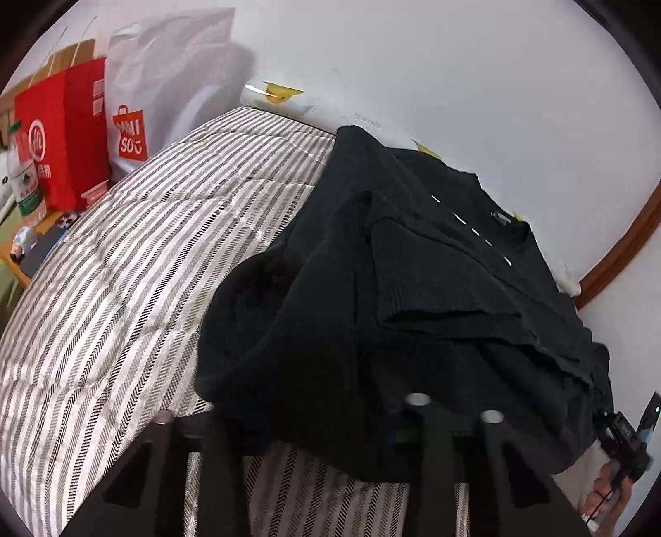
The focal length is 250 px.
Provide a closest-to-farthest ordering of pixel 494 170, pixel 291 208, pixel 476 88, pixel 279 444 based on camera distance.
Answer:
pixel 279 444 → pixel 291 208 → pixel 476 88 → pixel 494 170

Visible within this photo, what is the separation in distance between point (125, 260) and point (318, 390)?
4.94 inches

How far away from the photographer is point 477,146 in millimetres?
329

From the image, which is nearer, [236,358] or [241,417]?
[241,417]

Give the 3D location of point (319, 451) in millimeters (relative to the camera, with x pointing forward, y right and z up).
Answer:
(89, -3, -71)

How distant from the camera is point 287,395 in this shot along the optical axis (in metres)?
0.094

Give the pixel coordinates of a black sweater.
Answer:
(372, 310)

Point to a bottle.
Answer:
[25, 182]

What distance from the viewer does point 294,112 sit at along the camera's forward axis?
293 millimetres

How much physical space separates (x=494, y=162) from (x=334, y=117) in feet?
0.953

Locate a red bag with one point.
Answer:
(62, 132)

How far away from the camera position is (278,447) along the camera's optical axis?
0.090 meters

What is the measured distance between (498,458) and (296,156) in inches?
11.00

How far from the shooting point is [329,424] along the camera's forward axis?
9.2cm

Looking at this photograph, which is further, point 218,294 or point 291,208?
point 291,208

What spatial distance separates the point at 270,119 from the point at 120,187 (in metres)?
0.226

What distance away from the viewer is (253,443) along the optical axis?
0.077 m

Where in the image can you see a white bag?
[157, 83]

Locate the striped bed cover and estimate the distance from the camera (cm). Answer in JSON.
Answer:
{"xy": [145, 269], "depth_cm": 11.2}

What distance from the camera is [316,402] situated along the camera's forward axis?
94mm

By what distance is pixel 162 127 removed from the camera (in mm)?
253

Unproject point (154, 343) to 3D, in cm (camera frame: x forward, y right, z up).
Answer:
(9.4, -8.0, -2.8)
